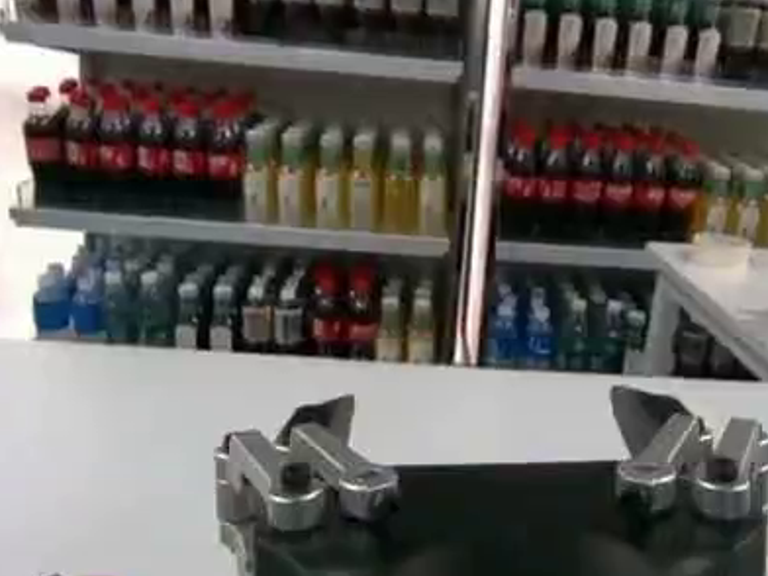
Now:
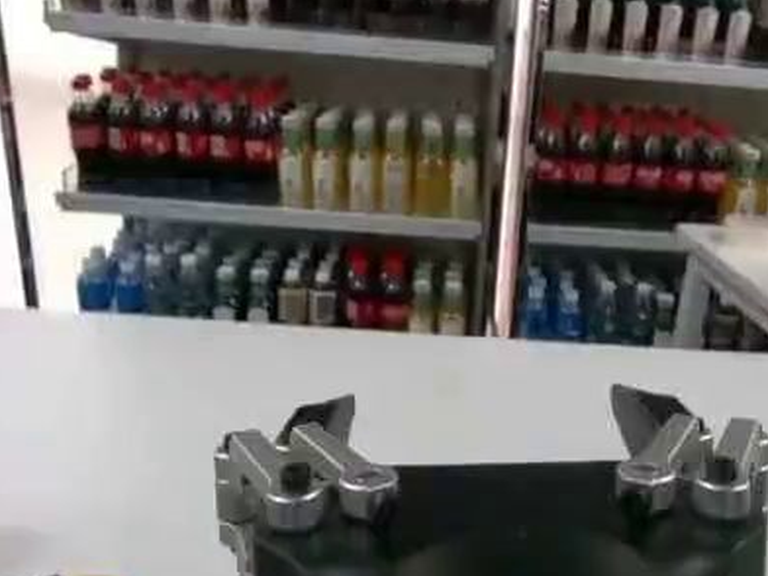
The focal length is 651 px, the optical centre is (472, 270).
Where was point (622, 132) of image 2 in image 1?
[592, 149]
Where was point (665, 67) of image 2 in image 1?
[634, 84]
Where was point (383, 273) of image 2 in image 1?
[350, 291]
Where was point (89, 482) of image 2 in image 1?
out of view
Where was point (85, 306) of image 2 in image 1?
[40, 326]
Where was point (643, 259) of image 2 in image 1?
[613, 277]
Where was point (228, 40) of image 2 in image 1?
[191, 52]
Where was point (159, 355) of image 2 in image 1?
[92, 387]
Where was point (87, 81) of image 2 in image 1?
[44, 93]
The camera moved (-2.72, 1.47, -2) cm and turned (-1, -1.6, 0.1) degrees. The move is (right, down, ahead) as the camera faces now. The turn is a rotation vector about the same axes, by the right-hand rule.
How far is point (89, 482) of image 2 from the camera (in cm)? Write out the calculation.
Same point in image 1: out of view, so can't triangulate
Depth ~ 41.0 cm
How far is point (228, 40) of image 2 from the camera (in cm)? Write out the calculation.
Same point in image 1: (191, 52)
Lens distortion: small
With the camera's turn undone = (191, 52) rotated by (1, 1.6, -0.1) degrees = (210, 42)
Disparity in x = 210 - 228 = -18 px
Pixels from centre = 210 - 472 = -262 px
Depth = (focal length * move right - pixels from centre * move ahead) / disparity = (651 * (-2.72) - (-262) * (-2)) / (-18) = (-1770.72 - 524) / (-18) = -2294.72 / (-18) = 127.5 cm
